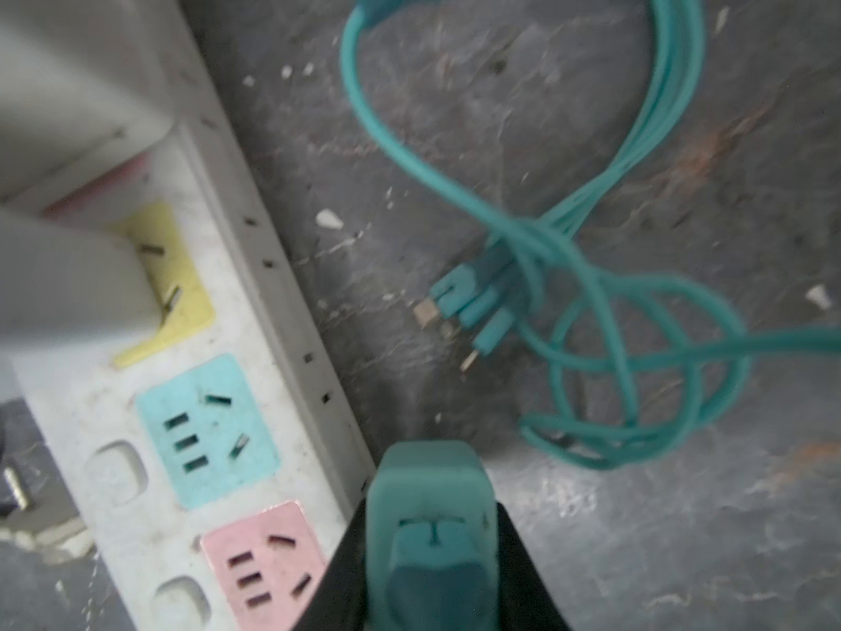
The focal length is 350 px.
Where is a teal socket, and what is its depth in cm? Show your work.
Pixel: (207, 431)
Opposite edges: (181, 374), (235, 489)
Size in pixels = sqrt((235 - 181)^2 + (489 - 374)^2) = 127 px
True size: about 3.2 cm
Distance from the camera = focal length * true size / size in pixels = 350 * 3.2 / 127 = 8.8 cm
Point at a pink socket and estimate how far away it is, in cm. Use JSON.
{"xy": [262, 563], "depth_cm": 9.7}
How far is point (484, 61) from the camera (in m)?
0.11
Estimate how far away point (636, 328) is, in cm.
11.6
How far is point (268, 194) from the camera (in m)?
0.12
